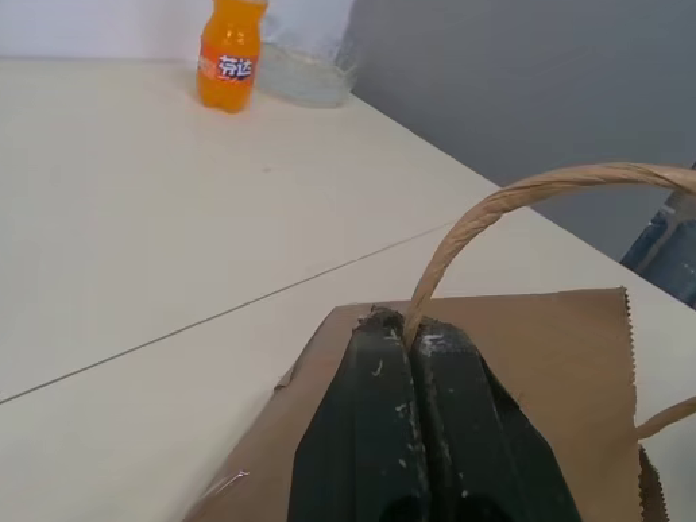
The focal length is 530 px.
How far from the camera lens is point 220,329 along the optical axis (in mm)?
324

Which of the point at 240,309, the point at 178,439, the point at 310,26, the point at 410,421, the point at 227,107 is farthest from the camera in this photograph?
the point at 310,26

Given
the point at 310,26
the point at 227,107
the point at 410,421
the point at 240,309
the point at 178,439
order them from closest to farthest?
the point at 410,421, the point at 178,439, the point at 240,309, the point at 227,107, the point at 310,26

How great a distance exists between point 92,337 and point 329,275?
0.562 feet

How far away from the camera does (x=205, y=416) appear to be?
0.894 feet

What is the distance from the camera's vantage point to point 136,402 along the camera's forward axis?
0.878 ft

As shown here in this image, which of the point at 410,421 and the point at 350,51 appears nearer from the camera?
the point at 410,421

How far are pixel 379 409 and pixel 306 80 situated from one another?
26.62 inches

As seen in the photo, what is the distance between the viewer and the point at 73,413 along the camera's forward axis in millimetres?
253

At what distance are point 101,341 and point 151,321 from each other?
0.031m

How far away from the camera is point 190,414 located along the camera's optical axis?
271 mm

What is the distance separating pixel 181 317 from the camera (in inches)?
12.71

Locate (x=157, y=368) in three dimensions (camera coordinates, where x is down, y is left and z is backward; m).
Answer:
(0.059, 0.103, -0.288)

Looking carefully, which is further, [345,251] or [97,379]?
[345,251]

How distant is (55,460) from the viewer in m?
0.232

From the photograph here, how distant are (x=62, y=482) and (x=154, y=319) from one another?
10.9cm

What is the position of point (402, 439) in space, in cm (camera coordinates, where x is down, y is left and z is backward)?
(2.1, -0.6, -6.1)

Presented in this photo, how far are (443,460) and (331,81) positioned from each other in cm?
70.7

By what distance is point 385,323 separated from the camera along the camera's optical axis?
0.089m

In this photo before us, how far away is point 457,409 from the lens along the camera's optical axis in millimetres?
65

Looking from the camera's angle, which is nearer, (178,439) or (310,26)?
(178,439)

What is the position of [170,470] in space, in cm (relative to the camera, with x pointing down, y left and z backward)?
(9.7, 8.2, -24.4)

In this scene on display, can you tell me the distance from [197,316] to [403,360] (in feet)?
0.887
